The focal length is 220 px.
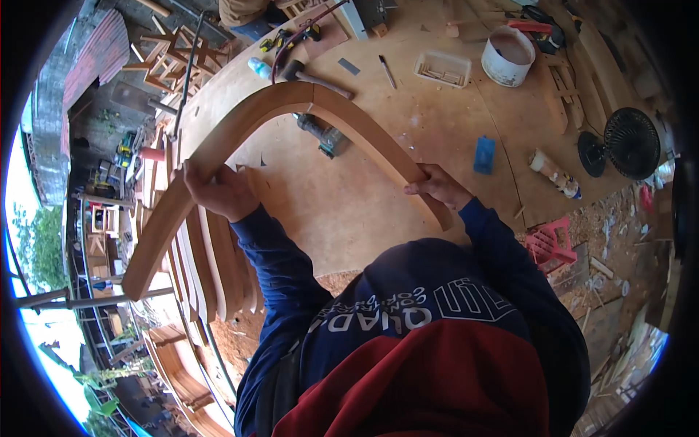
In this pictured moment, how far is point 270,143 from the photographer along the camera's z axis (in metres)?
0.803

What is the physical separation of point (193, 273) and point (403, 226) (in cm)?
66.4

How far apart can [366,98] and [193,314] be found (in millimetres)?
930

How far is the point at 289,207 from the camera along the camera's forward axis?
2.457 ft

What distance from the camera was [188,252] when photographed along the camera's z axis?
1.883ft

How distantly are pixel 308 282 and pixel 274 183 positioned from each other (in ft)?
1.612

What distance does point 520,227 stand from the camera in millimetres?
460

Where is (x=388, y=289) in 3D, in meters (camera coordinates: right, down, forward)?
(0.060, 0.113, 0.301)

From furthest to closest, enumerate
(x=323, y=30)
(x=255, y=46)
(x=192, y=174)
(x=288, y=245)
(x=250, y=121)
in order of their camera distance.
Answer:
(x=255, y=46) → (x=323, y=30) → (x=288, y=245) → (x=250, y=121) → (x=192, y=174)

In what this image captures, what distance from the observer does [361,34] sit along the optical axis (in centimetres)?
60.0

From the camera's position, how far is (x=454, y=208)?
43.5 centimetres

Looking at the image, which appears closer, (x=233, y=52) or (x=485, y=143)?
(x=485, y=143)

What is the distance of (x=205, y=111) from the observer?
98.3 cm

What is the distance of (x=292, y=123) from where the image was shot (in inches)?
30.02

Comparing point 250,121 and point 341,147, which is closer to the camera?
point 250,121

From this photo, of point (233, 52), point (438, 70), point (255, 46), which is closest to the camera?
point (438, 70)

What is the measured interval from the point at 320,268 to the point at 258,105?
0.530m

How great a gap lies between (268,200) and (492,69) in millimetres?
858

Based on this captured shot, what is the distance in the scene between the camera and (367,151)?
416mm

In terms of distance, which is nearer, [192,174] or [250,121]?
[192,174]

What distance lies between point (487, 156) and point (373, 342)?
50.8 cm

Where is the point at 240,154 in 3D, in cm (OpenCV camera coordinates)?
(-44.5, -23.4, 85.3)

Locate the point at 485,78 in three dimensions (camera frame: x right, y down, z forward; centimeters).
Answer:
(42.2, -39.8, 49.3)
